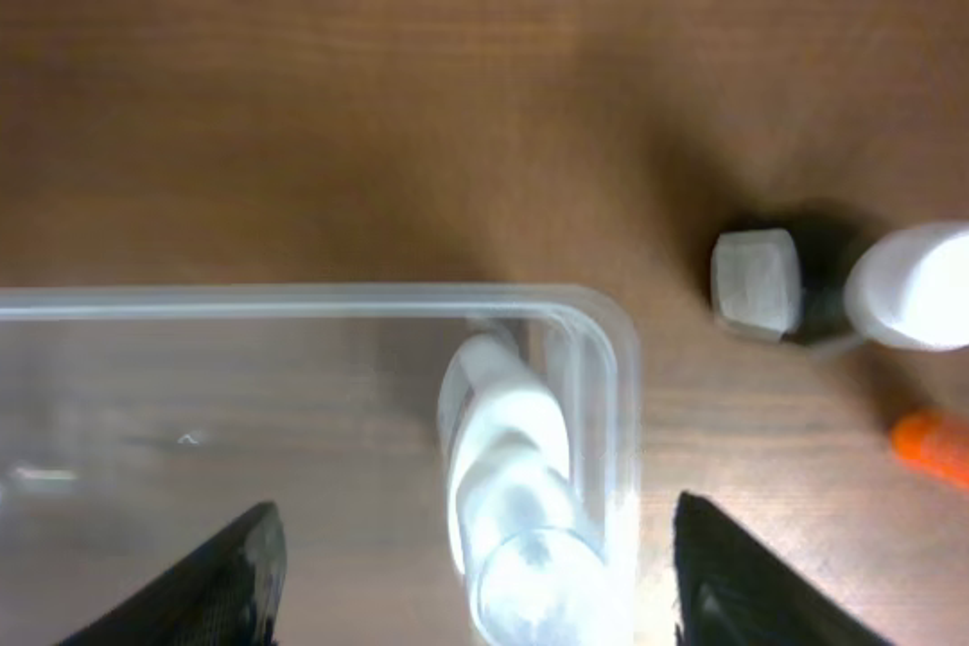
If a scanner moves across this frame right to left, which of the white cap at (941, 280) or the white bottle at (523, 535) gets scanned earlier? Answer: The white cap
If the white bottle at (523, 535) and the white cap at (941, 280) were swept leftward together in the camera's view, which of the white bottle at (523, 535) or the white cap at (941, 280) would be at the back, liable to be bumped from behind? Answer: The white cap
